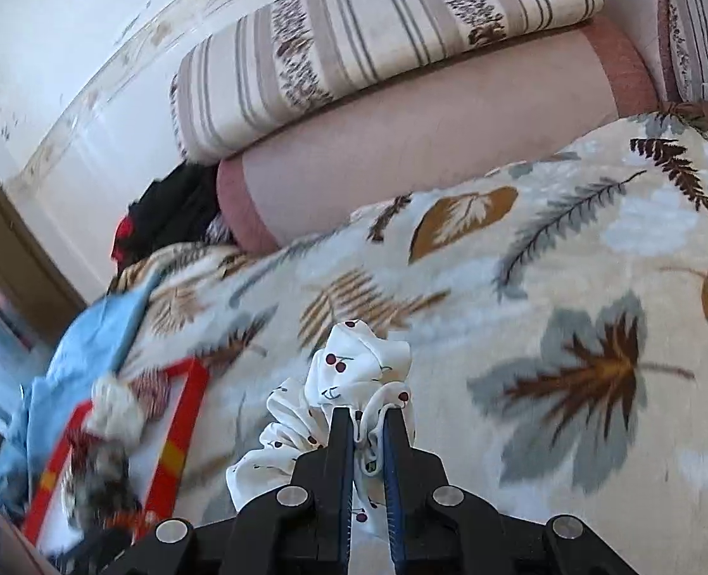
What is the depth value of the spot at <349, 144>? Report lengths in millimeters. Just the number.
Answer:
582
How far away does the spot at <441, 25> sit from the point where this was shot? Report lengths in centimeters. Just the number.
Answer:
43.9
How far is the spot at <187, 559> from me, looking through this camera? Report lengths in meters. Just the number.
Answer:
0.054
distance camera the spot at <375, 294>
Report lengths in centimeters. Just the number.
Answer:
40.2
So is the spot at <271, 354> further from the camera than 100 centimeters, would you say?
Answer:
Nope.
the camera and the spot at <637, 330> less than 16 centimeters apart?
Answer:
Nope.
